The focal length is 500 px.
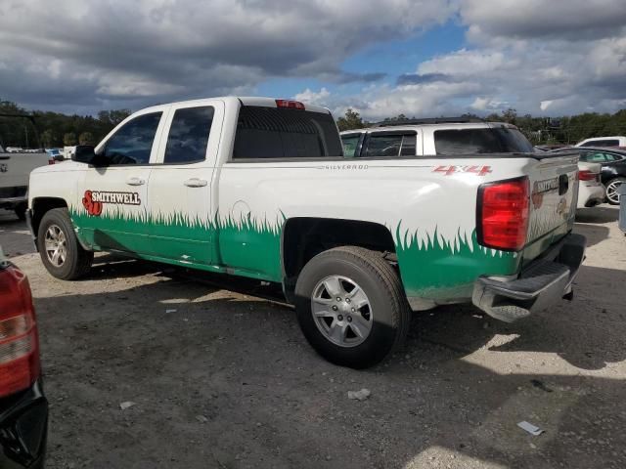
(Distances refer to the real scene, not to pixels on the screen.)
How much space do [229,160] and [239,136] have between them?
13.3 inches

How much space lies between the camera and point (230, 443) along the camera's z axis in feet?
9.09

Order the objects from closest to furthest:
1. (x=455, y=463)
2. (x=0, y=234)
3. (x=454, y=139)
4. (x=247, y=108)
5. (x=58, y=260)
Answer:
(x=455, y=463), (x=247, y=108), (x=58, y=260), (x=454, y=139), (x=0, y=234)

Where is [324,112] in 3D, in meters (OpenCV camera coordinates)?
(0.12, -1.31, 5.39)

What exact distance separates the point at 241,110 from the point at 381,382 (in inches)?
100

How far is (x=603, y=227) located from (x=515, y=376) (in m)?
7.85

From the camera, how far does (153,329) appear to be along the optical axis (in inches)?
173

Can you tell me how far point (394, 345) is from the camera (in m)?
3.35

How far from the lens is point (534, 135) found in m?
38.6

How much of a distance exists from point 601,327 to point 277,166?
3169 mm

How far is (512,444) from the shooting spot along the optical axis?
2746 mm

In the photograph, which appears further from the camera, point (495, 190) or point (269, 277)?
point (269, 277)

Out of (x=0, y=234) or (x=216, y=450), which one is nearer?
(x=216, y=450)

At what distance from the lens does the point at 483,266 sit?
2.94 m

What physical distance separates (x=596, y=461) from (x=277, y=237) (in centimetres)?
240

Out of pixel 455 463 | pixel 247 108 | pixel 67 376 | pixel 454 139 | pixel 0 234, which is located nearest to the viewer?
pixel 455 463

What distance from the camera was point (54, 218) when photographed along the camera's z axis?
5703mm

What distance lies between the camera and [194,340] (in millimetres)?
4148

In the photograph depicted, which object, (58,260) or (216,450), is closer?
(216,450)

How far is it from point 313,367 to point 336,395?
16.5 inches

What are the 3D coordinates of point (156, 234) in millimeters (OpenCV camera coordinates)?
(-1455, 5, 4668)

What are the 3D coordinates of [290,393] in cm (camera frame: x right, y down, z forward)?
(-15, 105, 330)

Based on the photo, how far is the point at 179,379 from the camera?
349 centimetres
